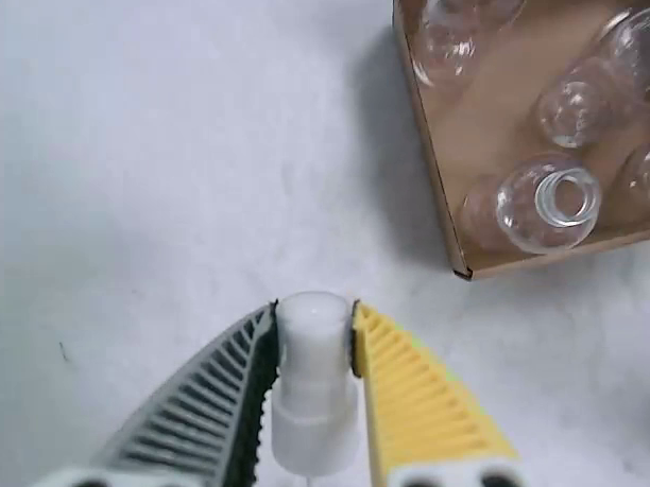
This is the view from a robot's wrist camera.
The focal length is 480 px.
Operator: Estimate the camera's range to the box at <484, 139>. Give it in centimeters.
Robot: 27.8 cm
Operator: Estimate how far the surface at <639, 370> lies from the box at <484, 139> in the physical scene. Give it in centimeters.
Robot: 16.1 cm
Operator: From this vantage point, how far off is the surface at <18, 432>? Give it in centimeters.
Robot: 30.8 cm
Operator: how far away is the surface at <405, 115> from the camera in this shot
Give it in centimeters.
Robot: 27.8 cm
